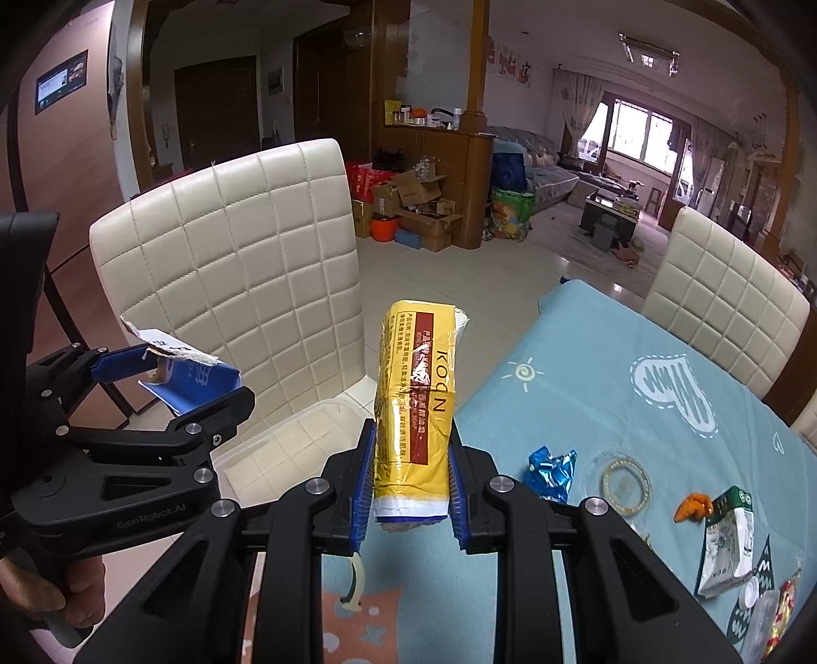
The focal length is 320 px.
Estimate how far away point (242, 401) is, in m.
0.14
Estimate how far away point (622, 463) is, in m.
0.24
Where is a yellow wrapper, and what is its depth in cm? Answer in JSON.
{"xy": [415, 388], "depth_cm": 10.5}
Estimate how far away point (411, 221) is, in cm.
213.0
